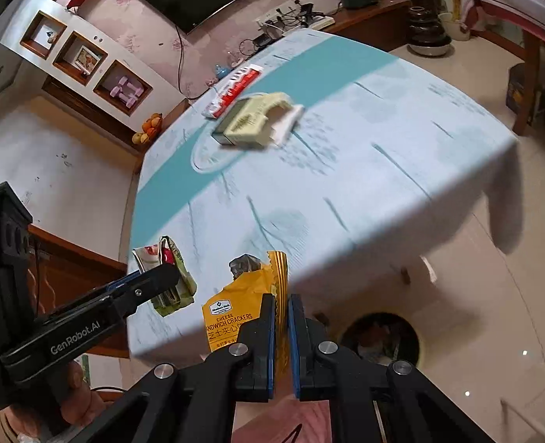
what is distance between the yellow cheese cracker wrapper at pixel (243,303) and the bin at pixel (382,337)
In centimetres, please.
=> ~63.1 cm.
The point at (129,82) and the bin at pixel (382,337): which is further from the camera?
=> The point at (129,82).
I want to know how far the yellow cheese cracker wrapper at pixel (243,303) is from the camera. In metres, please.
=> ~0.129 m.
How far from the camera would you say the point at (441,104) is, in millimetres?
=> ~207 mm.
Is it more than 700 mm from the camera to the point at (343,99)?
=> No.
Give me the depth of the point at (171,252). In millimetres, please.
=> ~176 mm.
